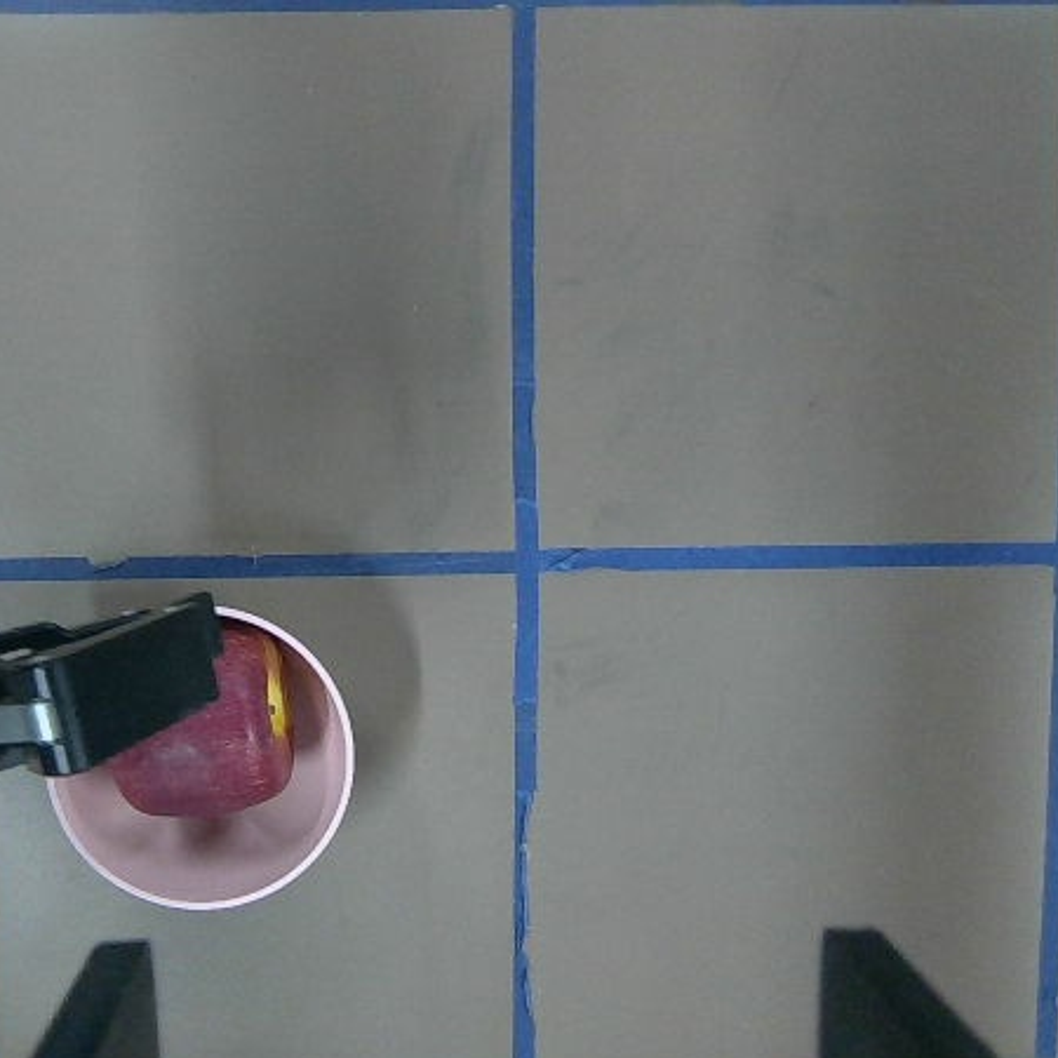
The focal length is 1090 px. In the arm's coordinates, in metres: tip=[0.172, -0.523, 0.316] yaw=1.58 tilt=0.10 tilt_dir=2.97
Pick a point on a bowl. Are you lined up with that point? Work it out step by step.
Bowl: at (184, 864)
Spot straight below the gripper: (422, 696)
Gap right in the image ≈ -0.099 m
Gap up in the image ≈ -0.061 m
Image right, in the arm's axes = (cos(yaw), sin(yaw)) = (cos(1.58), sin(1.58)) = (-0.009, 1.000)
Image up, in the arm's axes = (-sin(yaw), cos(yaw)) = (-1.000, -0.009)
Move = gap right × image right + gap up × image up = -0.099 × (-0.009, 1.000) + (-0.061) × (-1.000, -0.009) = (0.062, -0.098) m
Goal = tip + move = (0.172, -0.523) + (0.062, -0.098) = (0.234, -0.621) m
Distance to move = √(0.062² + (-0.098)²) = 0.116 m
Lined up (within 0.02 m)? 0.116 ≥ 0.02, so no
